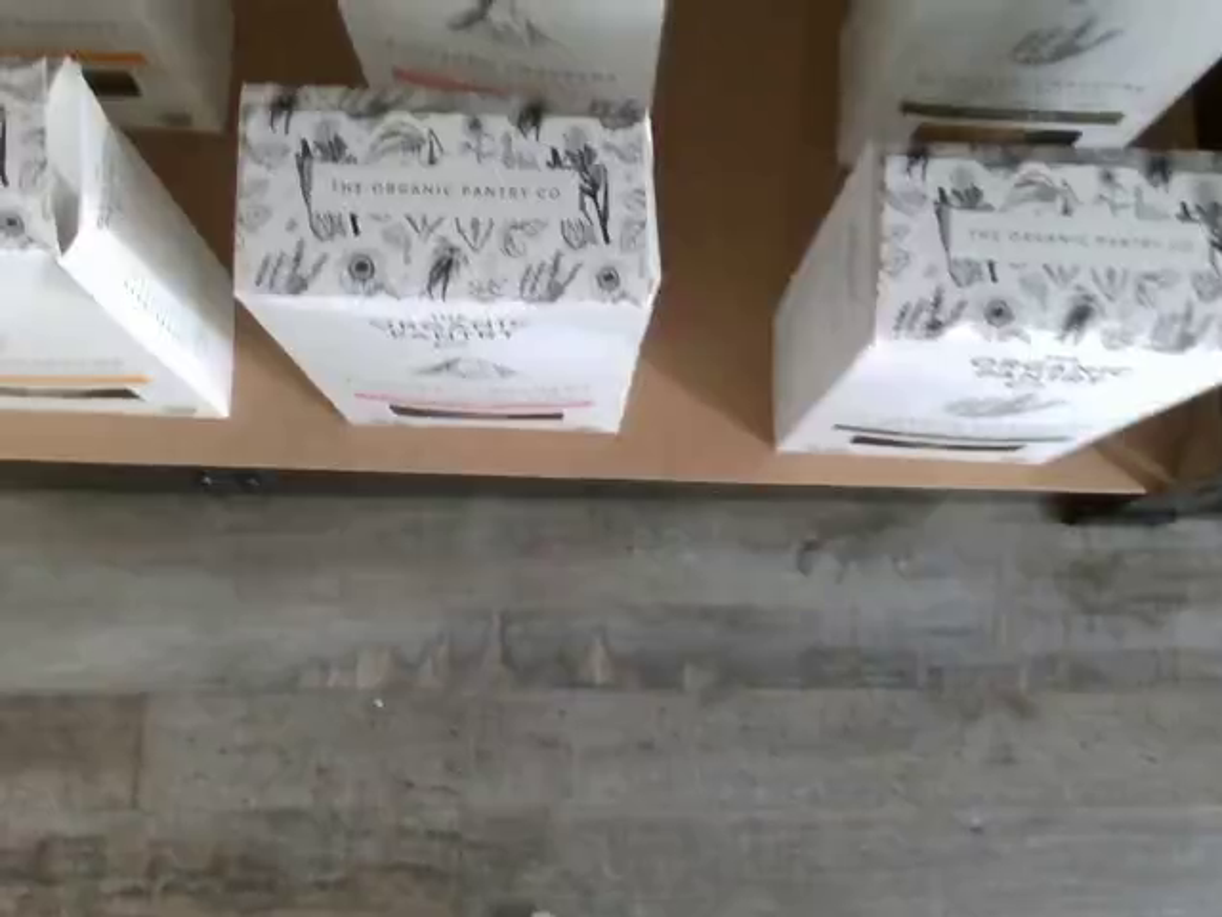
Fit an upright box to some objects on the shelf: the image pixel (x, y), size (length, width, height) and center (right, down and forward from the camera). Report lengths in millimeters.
white cardboard box: [421, 264], [118, 64, 187], [-50, -55, 424] mm

